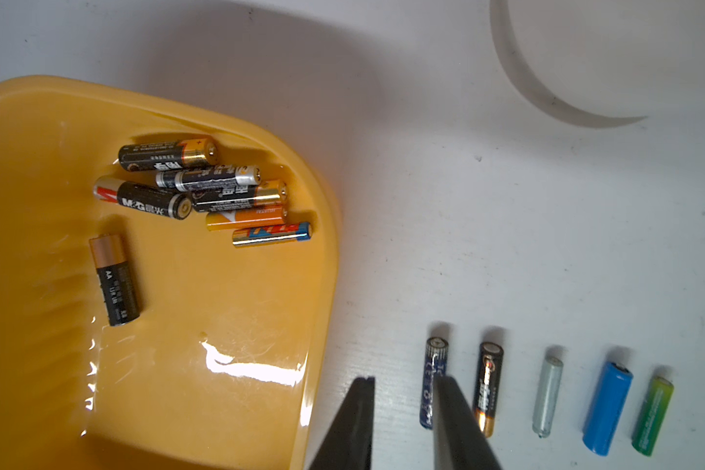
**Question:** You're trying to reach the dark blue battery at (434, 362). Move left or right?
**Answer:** right

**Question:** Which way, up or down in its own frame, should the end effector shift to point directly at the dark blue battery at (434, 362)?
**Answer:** down

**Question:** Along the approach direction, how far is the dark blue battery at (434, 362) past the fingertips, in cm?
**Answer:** 6.8

